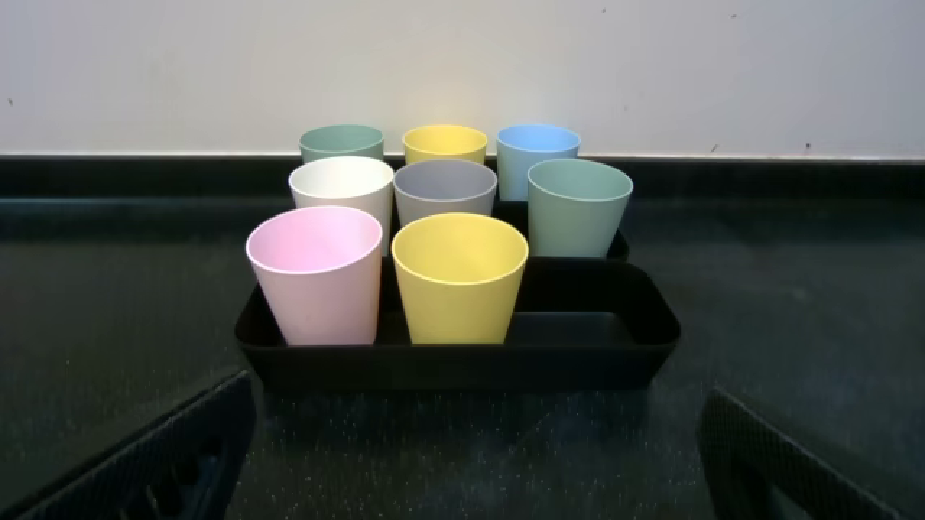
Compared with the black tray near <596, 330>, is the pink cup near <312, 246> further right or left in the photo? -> left
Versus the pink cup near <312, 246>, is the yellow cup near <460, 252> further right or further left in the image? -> right
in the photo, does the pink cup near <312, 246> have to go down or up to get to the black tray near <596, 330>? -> down
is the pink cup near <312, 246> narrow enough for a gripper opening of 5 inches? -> yes
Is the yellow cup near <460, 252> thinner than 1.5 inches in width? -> no
